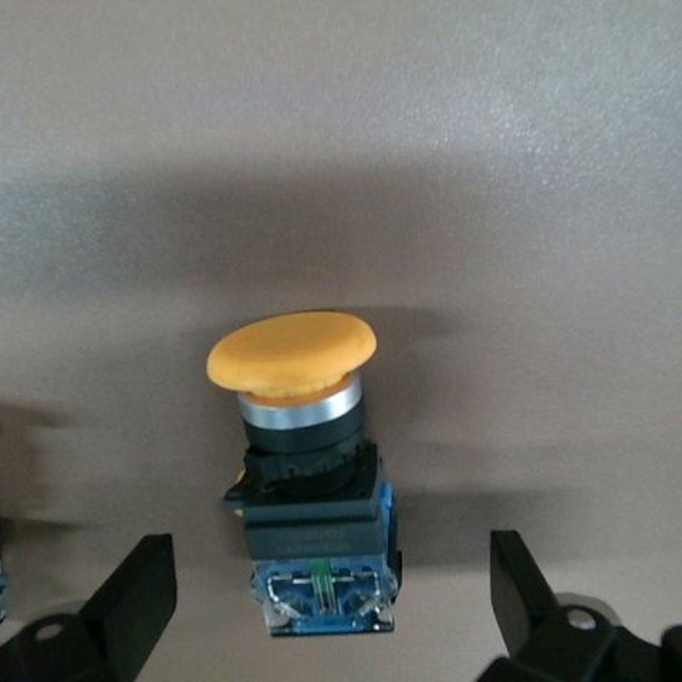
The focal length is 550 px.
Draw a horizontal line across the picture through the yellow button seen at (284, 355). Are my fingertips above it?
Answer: no
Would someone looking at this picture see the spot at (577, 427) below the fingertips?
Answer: no
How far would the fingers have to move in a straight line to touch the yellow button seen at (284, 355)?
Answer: approx 71 mm
